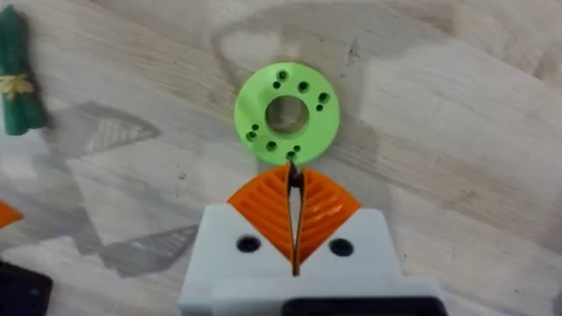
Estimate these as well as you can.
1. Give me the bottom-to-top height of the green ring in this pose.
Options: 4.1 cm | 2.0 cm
2.0 cm
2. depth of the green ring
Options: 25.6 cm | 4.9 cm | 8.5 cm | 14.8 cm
25.6 cm
